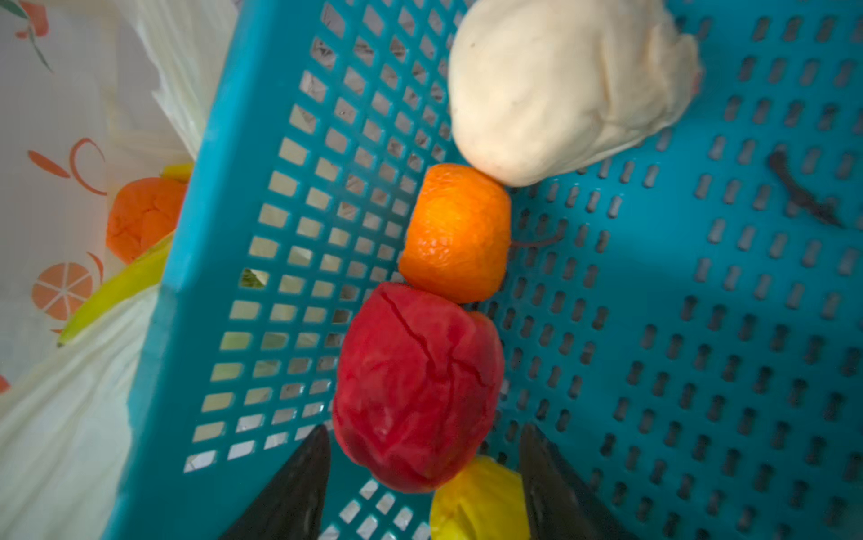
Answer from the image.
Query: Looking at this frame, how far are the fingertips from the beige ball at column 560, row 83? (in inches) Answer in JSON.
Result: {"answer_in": 4.3}
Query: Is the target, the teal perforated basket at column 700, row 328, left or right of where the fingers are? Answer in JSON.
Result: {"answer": "right"}
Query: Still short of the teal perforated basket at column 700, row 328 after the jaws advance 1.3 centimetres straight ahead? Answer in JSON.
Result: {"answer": true}
